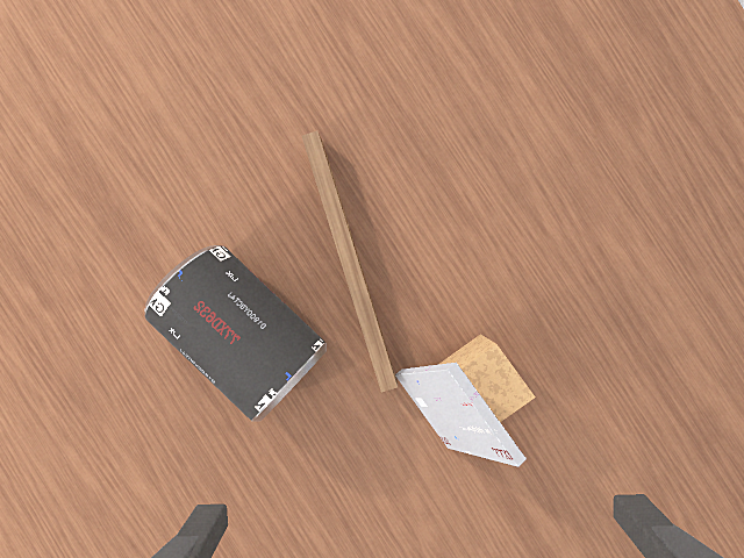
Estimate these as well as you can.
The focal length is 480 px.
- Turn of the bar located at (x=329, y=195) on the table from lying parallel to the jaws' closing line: 75°
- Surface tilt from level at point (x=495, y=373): 0°
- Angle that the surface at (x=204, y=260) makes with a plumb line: 45°
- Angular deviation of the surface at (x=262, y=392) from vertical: 79°
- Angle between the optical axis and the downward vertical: 2°
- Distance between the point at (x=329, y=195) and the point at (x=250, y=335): 11.8 cm
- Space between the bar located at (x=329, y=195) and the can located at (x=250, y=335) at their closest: 2.8 cm
